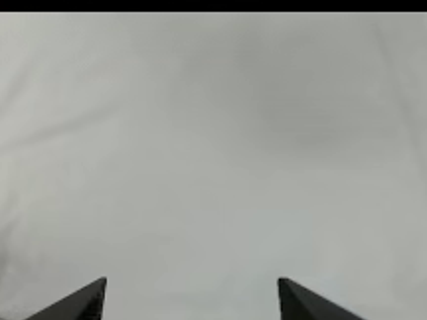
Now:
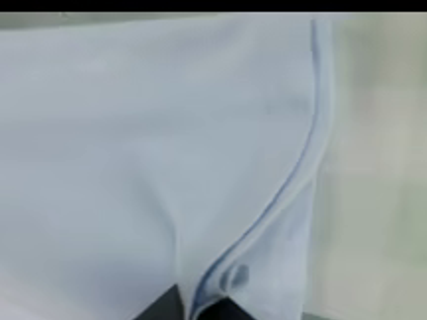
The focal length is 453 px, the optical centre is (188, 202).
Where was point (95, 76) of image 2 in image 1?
out of view
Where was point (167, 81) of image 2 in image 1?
out of view
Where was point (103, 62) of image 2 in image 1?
out of view
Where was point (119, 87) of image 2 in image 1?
out of view
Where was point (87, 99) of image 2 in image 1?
out of view
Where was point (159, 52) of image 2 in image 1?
out of view
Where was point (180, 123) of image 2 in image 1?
out of view
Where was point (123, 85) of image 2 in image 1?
out of view
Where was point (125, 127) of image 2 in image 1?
out of view
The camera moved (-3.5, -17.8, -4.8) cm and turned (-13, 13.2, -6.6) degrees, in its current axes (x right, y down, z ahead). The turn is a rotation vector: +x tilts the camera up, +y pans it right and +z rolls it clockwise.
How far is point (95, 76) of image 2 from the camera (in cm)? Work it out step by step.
Match in image 1: out of view, so can't triangulate
Estimated depth: about 24.8 cm
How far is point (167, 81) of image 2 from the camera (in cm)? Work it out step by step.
Match in image 1: out of view, so can't triangulate
Estimated depth: about 23.5 cm
